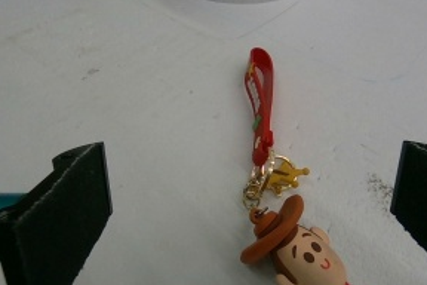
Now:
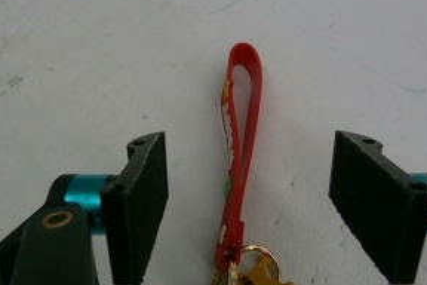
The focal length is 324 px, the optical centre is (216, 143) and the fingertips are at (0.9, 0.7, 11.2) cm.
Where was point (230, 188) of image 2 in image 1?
[260, 119]
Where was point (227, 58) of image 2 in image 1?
[248, 56]
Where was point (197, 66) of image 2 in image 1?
[225, 66]
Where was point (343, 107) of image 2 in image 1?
[324, 89]
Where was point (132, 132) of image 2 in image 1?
[183, 100]
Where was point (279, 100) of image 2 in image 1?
[282, 84]
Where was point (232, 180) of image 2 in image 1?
[260, 115]
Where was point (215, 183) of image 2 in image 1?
[245, 126]
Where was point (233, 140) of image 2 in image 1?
[259, 94]
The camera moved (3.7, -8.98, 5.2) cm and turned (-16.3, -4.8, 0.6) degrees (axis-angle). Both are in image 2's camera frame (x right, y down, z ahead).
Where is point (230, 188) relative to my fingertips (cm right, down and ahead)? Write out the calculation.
Same point in image 1: (260, 119)
Lens distortion: small
Corrected for the turn = (260, 119) rotated by (16.3, 4.8, -0.6) degrees = (291, 20)
Disparity in y = 20 - 188 = -168 px
Pixels from centre = 20 - 143 = -123 px
Depth = (focal length * move down - pixels from centre * move ahead) / disparity = (324 * (-8.98) - (-123) * 5.2) / (-168) = (-2909.52 - (-639.6)) / (-168) = -2269.92 / (-168) = 13.5 cm
Right of the camera = (x - centre x) * depth / focal length = (230 - 216) * 13.5 / 324 = 0.6 cm
Down from the camera = (y - centre y) * depth / focal length = (188 - 143) * 13.5 / 324 = 1.9 cm
From the fingertips = (right, down, depth) - fingertips = (0.6, 1.9, 13.5) - (0.9, 0.7, 11.2) = (-0.3, 1.2, 2.3) cm
Between the fingers? no
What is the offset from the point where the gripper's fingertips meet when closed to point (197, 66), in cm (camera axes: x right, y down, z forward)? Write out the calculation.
Same point in image 1: (225, 66)
Lens distortion: small
Corrected for the turn = (225, 66) rotated by (16.3, 4.8, -0.6) degrees = (254, -43)
Disparity in y = -43 - 66 = -109 px
Pixels from centre = -43 - 143 = -186 px
Depth = (focal length * move down - pixels from centre * move ahead) / disparity = (324 * (-8.98) - (-186) * 5.2) / (-109) = (-2909.52 - (-967.2)) / (-109) = -1942.32 / (-109) = 17.8 cm
Right of the camera = (x - centre x) * depth / focal length = (197 - 216) * 17.8 / 324 = -1.0 cm
Down from the camera = (y - centre y) * depth / focal length = (66 - 143) * 17.8 / 324 = -4.2 cm
From the fingertips = (right, down, depth) - fingertips = (-1.0, -4.2, 17.8) - (0.9, 0.7, 11.2) = (-1.9, -4.9, 6.6) cm
Between the fingers? no
